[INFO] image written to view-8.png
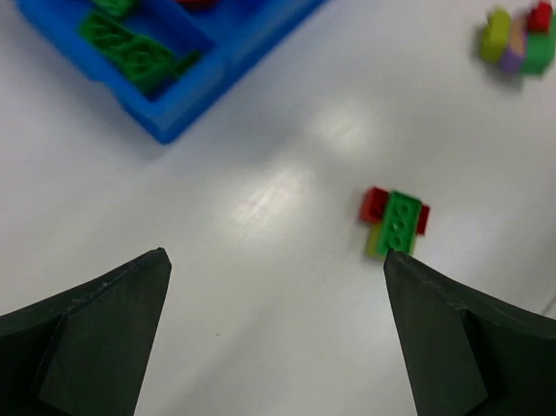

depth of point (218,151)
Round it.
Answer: approximately 37cm
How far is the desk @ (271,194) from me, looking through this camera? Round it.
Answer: approximately 37cm
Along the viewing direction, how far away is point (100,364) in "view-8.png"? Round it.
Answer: approximately 10cm
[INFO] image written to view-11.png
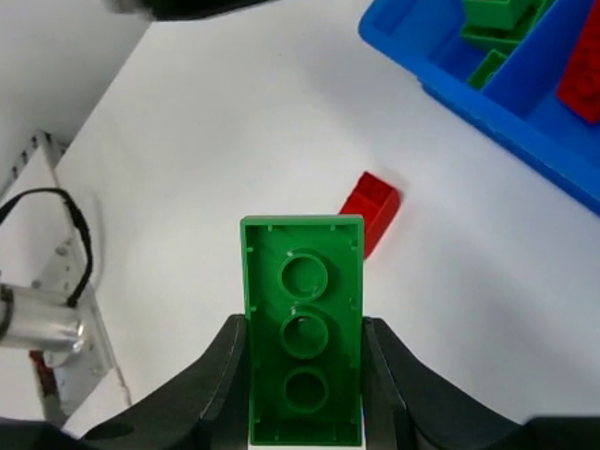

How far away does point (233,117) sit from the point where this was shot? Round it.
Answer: approximately 53cm
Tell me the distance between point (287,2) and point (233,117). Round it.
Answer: approximately 12cm
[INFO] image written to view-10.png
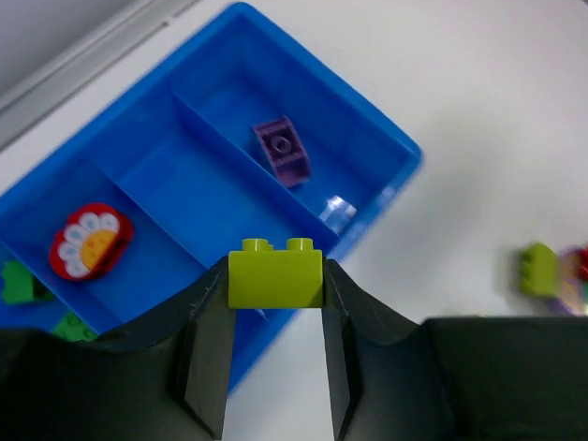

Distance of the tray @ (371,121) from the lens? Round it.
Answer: approximately 28cm
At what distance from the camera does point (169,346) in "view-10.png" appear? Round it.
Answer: approximately 7cm
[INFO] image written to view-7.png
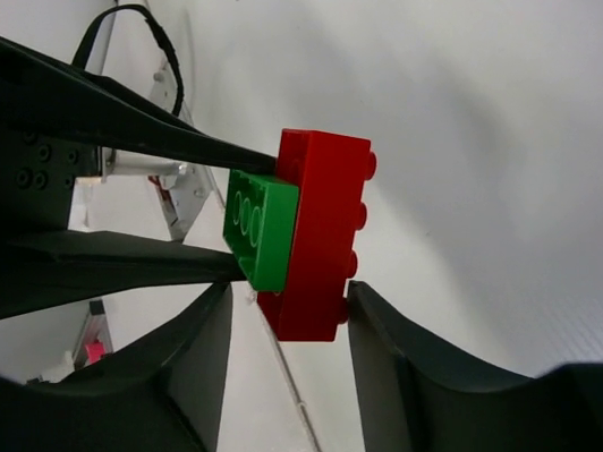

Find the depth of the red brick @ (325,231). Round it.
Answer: approximately 13cm
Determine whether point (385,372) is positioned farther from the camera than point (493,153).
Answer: no
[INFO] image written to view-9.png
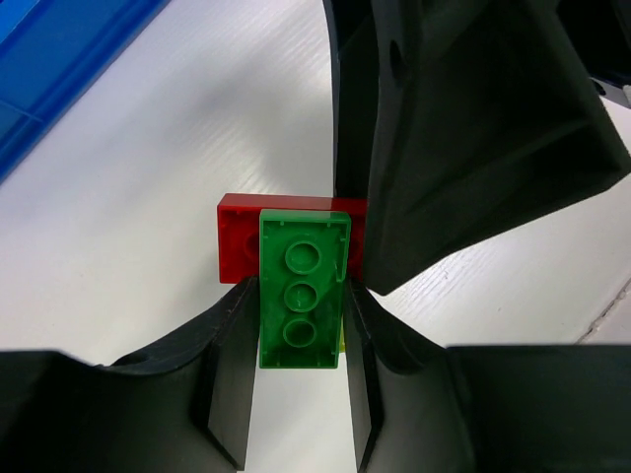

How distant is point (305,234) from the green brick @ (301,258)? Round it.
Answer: approximately 1cm
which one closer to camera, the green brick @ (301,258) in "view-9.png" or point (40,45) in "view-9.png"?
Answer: the green brick @ (301,258) in "view-9.png"
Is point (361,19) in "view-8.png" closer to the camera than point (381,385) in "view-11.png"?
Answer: no
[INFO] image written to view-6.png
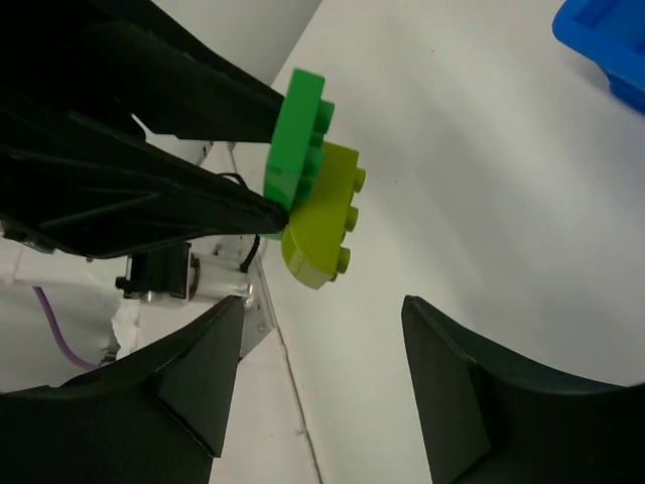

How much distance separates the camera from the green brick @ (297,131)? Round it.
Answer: approximately 11cm
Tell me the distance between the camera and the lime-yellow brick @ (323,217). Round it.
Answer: approximately 13cm
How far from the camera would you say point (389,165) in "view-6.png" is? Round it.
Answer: approximately 39cm
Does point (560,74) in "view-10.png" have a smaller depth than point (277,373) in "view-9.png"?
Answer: no
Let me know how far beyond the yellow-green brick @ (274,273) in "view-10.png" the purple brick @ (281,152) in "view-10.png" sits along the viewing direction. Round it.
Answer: approximately 18cm
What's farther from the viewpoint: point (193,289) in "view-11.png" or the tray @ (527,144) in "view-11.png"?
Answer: point (193,289) in "view-11.png"
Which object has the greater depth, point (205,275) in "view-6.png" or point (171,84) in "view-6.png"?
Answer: point (205,275) in "view-6.png"
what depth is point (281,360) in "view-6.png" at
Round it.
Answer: approximately 47cm
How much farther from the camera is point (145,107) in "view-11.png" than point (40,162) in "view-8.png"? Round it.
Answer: 30cm
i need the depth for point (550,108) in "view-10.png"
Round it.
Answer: approximately 40cm
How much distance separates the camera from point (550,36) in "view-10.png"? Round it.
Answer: approximately 42cm
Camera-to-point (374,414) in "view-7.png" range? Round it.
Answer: approximately 10cm
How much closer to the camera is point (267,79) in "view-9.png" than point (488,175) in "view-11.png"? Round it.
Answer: 7cm
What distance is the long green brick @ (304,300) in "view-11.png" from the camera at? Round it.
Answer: approximately 14cm
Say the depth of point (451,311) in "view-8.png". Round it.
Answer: approximately 9cm
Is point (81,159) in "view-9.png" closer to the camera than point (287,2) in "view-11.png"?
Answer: yes
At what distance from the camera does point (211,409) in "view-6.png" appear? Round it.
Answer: approximately 11cm
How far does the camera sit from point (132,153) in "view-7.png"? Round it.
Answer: approximately 48cm
